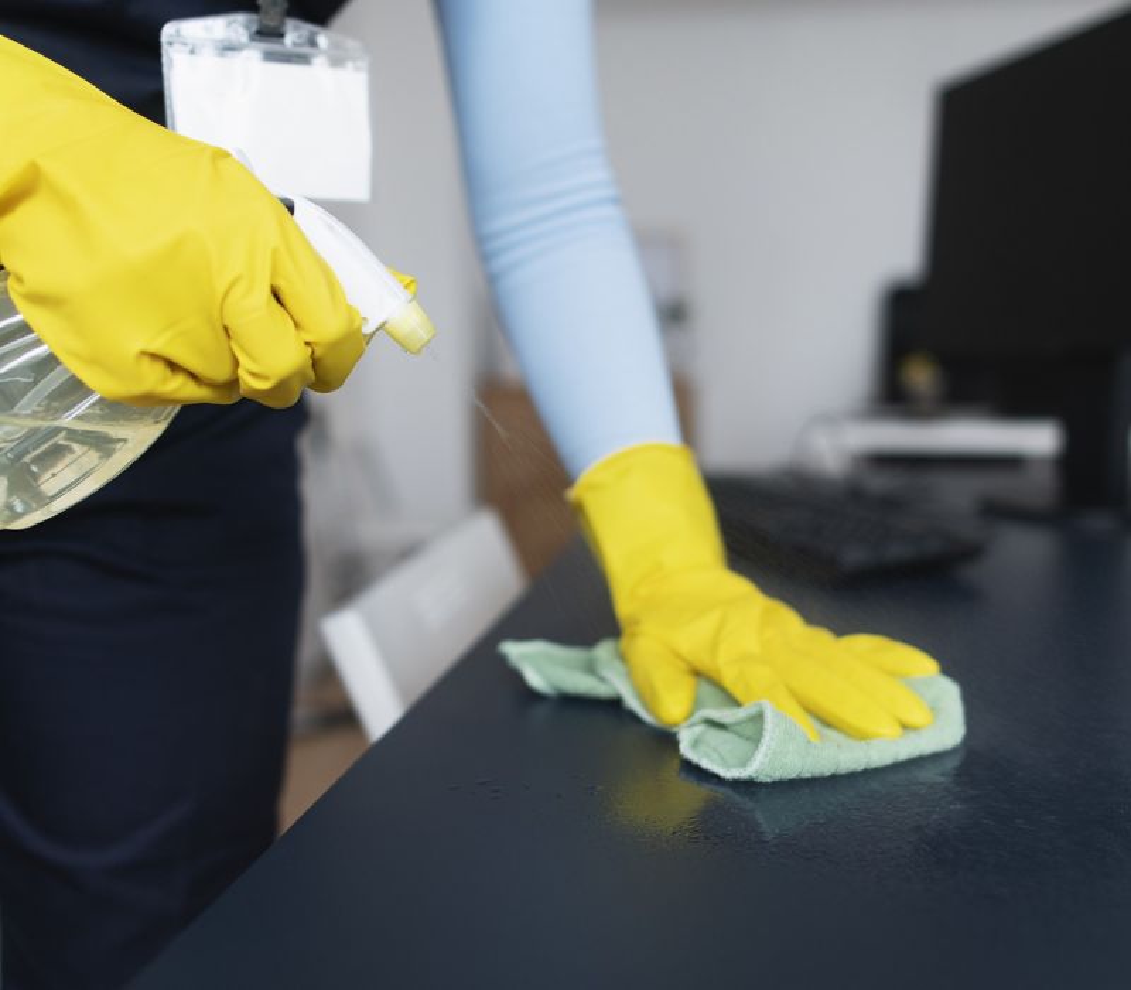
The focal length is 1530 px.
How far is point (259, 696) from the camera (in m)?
1.25
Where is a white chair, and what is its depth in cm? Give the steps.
Location: (422, 620)
Edges: (348, 693), (504, 532)
Apparent size = √((504 − 348)² + (693 − 532)²) = 224 px
Actual size ≈ 20.3 cm
Distance from the camera = focal length × actual size / apparent size = 1530 × 20.3 / 224 = 138.7 cm
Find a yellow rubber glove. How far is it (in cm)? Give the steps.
Location: (725, 611)
Edges: (570, 492), (895, 736)
Apparent size = √((895 − 570)² + (736 − 492)²) = 406 px
Actual size ≈ 27.6 cm
Distance from the camera = focal length × actual size / apparent size = 1530 × 27.6 / 406 = 104.0 cm
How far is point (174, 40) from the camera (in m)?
0.99
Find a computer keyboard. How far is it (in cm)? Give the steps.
Location: (836, 528)
Edges: (717, 508), (983, 545)
Apparent size = √((983 − 717)² + (545 − 508)²) = 269 px
Actual size ≈ 26.1 cm
Distance from the camera = focal length × actual size / apparent size = 1530 × 26.1 / 269 = 148.4 cm
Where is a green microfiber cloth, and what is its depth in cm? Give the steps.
Location: (737, 724)
Edges: (508, 661), (953, 746)
Apparent size = √((953 − 508)² + (746 − 661)²) = 453 px
Actual size ≈ 27.6 cm
Distance from the camera = focal length × actual size / apparent size = 1530 × 27.6 / 453 = 93.2 cm
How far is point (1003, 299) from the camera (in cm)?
200.0
